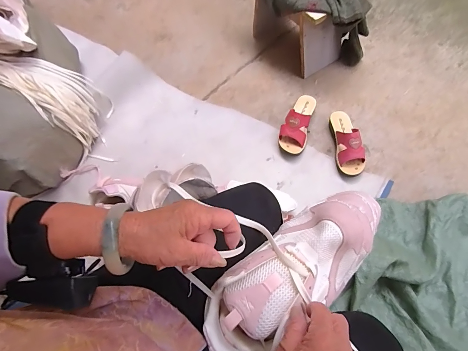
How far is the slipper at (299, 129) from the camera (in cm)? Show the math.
Edge pixels: (305, 95), (290, 154)
True span across the line of sight: about 19.5 cm
Span in the image = sqrt((305 - 290)^2 + (154 - 95)^2) = 61 px
Focal length: about 290 px
Distance from the camera = focal length * true span / span in the image = 290 * 19.5 / 61 = 92.7 cm
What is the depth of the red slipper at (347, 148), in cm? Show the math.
Edge pixels: (342, 111), (354, 177)
True span across the line of sight: about 20.2 cm
Span in the image = sqrt((354 - 342)^2 + (177 - 111)^2) = 67 px
Distance from the camera = focal length * true span / span in the image = 290 * 20.2 / 67 = 87.4 cm
